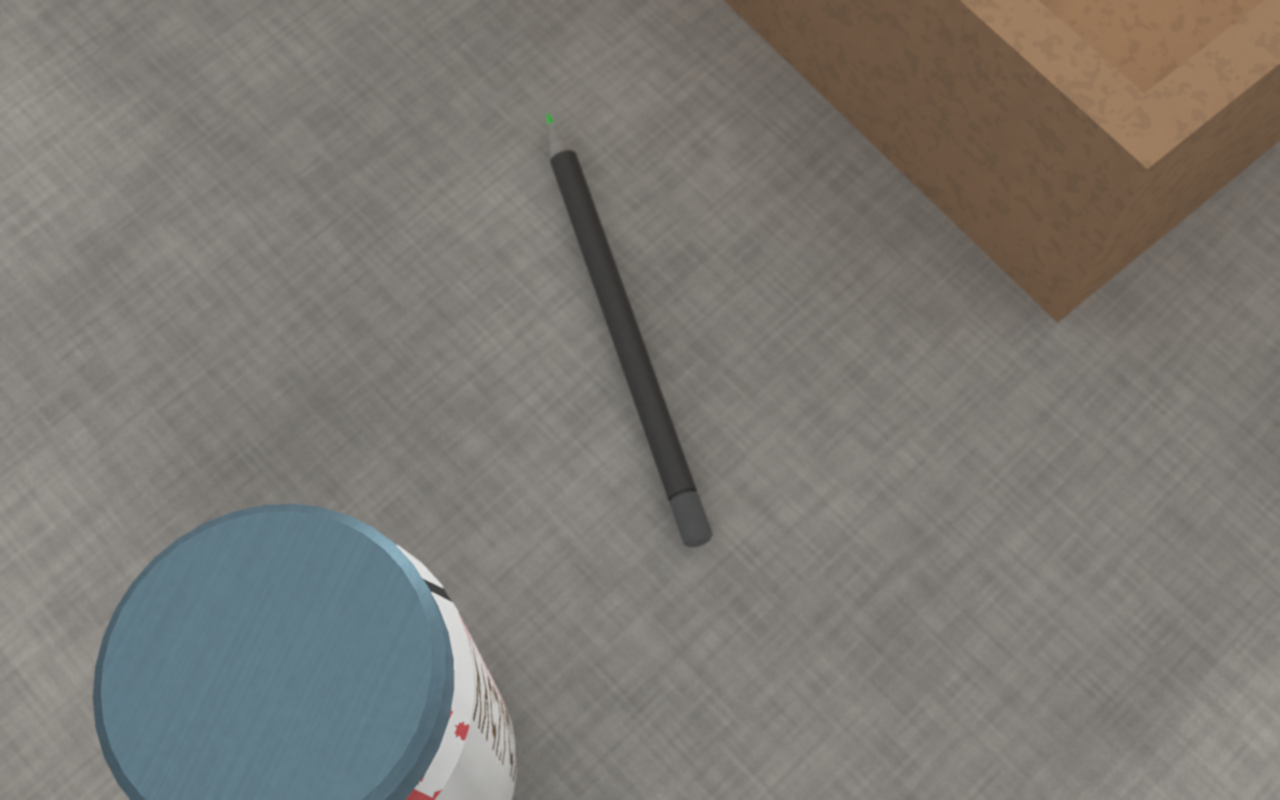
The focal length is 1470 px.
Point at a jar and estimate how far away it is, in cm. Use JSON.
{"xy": [296, 671], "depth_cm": 23.4}
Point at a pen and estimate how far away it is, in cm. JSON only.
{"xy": [629, 343], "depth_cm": 36.7}
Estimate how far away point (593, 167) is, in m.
0.395
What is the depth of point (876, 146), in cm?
39.5
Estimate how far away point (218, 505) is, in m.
0.360
